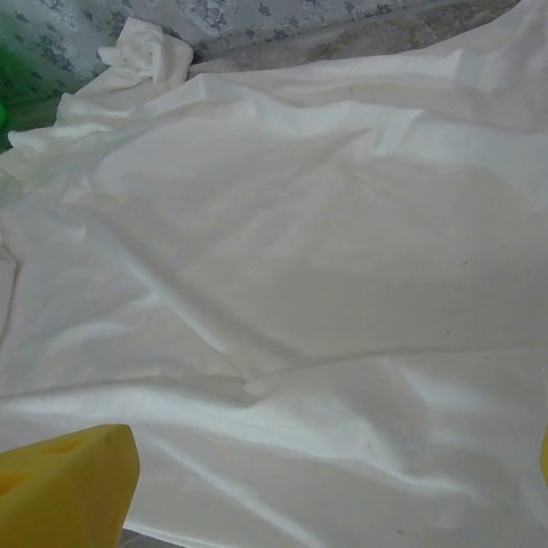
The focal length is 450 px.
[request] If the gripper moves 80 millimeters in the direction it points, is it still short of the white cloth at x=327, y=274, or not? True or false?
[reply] True.
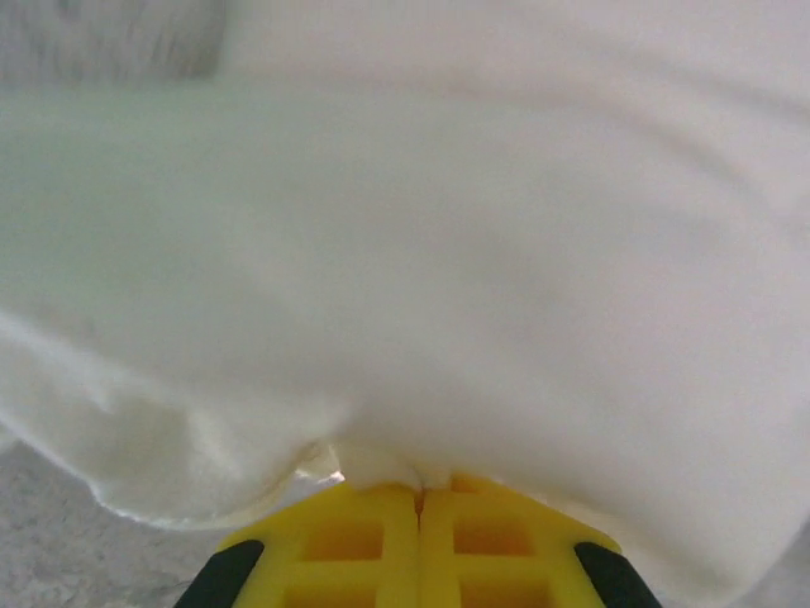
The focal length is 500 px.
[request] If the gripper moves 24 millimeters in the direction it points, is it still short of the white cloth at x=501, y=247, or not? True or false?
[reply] True.
